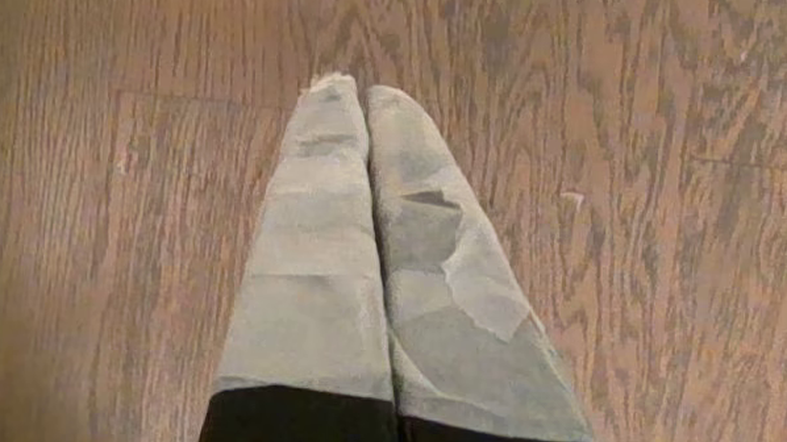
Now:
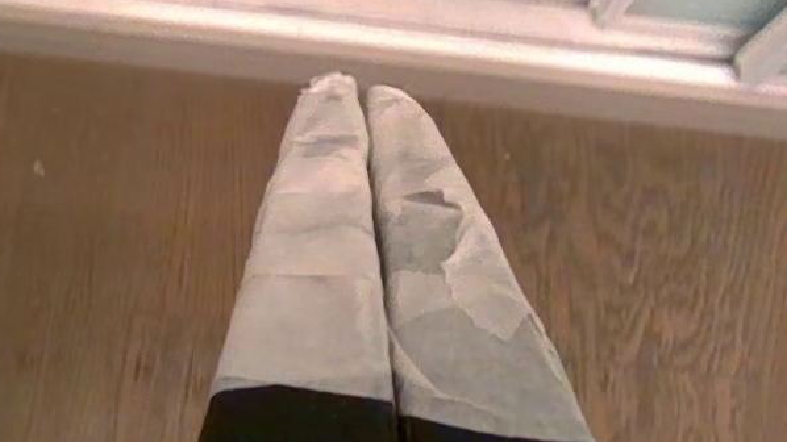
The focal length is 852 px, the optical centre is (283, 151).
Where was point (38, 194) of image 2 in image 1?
out of view
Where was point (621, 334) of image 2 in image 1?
[717, 125]
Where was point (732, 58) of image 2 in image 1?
out of view
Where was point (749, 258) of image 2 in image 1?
out of view
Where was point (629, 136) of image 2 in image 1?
out of view
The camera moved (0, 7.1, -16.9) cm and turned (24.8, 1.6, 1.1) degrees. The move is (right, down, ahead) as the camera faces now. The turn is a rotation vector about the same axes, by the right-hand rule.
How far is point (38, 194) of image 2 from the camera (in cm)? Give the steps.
Match in image 1: out of view, so can't triangulate
Depth ≈ 73.8 cm
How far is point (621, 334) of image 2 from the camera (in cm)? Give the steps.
Match in image 1: (717, 125)
Lens distortion: small
Without the rotation = (717, 125) rotated by (-24.8, -1.6, -1.1) degrees = (725, 502)
Disparity in y = 502 - 334 = 168 px
Pixels from centre = 502 - 151 = 351 px
Depth = (focal length · move down - pixels from centre · move ahead) / disparity = (852 · 7.1 - 351 · (-16.9)) / 168 = (6049.2 - (-5931.9)) / 168 = 11981.1 / 168 = 71.3 cm
